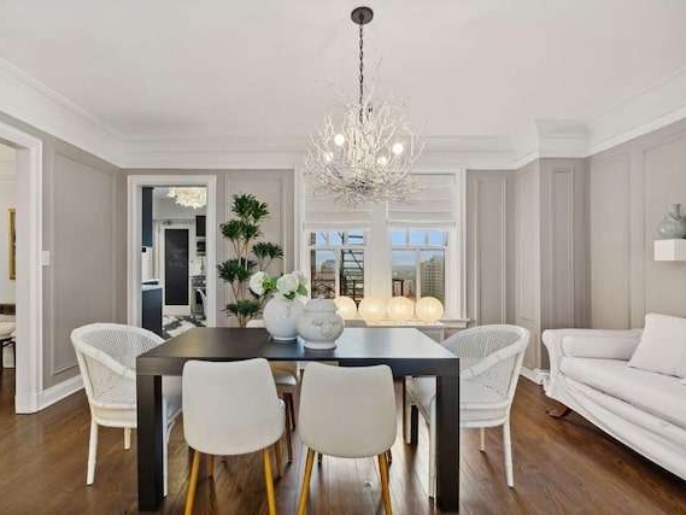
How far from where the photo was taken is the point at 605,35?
2.66 meters

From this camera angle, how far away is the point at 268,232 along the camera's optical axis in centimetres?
495

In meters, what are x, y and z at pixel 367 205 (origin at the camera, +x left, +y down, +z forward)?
(-0.28, -0.61, 4.96)

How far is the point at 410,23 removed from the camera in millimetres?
2480

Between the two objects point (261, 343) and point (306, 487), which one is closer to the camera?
point (306, 487)

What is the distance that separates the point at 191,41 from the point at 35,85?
5.13 ft

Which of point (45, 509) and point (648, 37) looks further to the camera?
point (648, 37)

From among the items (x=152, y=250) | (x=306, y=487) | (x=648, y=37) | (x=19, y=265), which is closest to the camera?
(x=306, y=487)

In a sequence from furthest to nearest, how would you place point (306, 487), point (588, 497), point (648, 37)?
point (648, 37)
point (588, 497)
point (306, 487)

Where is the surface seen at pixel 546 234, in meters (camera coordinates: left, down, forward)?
(-2.11, -0.24, 4.38)

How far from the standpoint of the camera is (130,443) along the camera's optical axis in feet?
9.31

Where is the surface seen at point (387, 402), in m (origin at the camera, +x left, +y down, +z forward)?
(-0.19, 0.62, 1.80)

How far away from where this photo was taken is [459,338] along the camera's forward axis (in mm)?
2856

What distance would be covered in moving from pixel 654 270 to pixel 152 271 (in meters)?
9.05

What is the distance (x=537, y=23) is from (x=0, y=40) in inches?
131

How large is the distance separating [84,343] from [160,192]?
7.15 metres

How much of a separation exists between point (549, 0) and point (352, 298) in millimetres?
3566

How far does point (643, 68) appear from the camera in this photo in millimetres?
3113

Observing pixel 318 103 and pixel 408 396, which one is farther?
pixel 318 103

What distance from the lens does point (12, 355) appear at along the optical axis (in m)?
4.75

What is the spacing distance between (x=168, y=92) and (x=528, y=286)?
4.07 meters

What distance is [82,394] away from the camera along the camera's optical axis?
3.88m

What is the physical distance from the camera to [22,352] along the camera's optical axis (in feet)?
11.1
